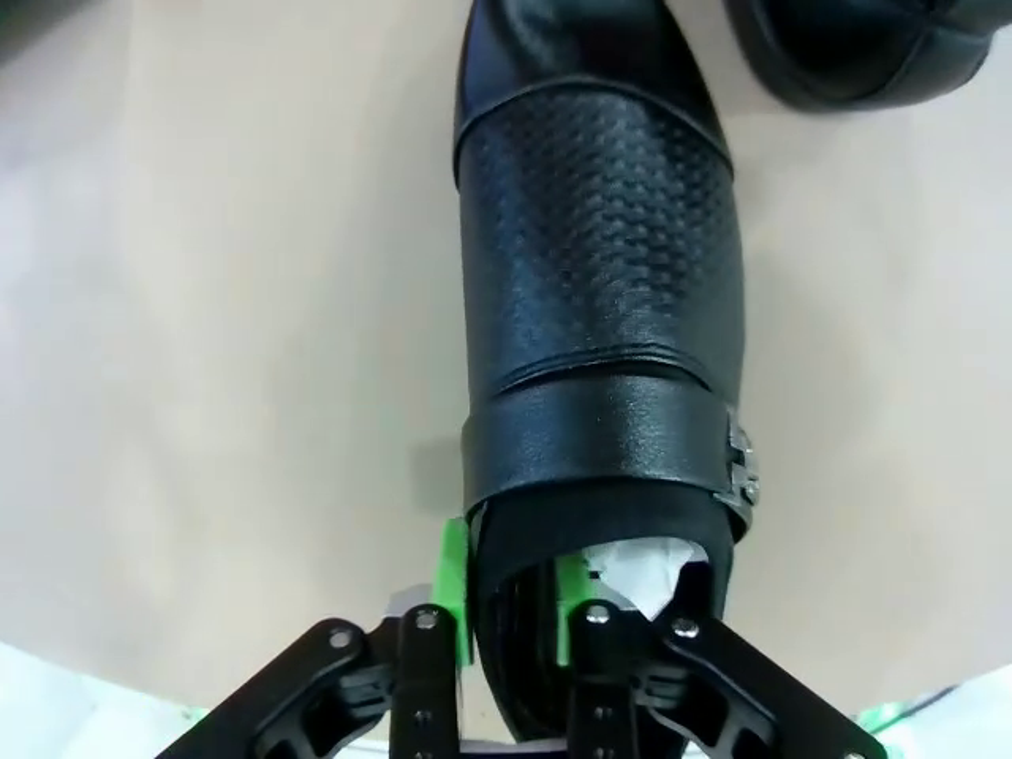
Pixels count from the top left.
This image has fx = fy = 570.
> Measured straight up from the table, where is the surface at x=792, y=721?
About 14.2 cm.
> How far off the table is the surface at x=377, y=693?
About 12.9 cm.
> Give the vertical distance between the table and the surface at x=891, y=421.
About 0.0 cm.
